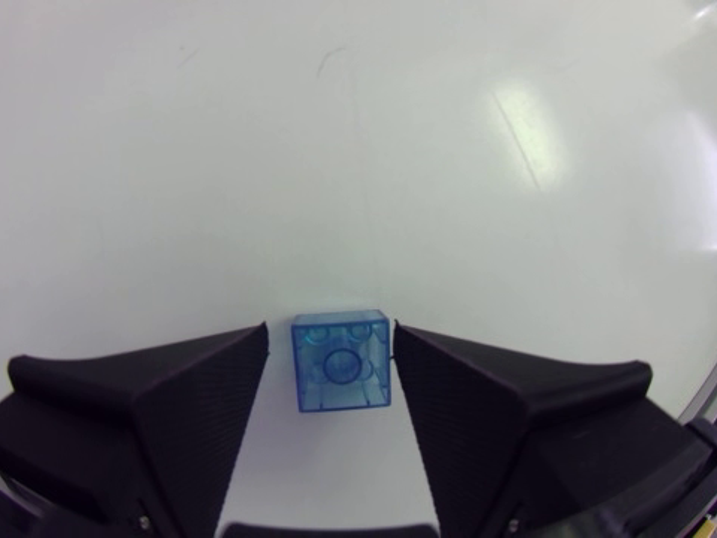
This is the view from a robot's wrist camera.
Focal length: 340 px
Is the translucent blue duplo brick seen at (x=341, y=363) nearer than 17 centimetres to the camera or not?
Yes.

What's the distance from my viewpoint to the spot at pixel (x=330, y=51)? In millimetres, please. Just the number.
122

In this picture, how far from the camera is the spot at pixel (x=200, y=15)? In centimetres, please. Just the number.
11.3

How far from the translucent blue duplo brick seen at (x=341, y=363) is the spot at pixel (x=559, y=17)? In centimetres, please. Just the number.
22.0

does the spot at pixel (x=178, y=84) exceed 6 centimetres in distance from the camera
Yes.

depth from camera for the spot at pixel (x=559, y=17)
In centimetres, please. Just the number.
13.2

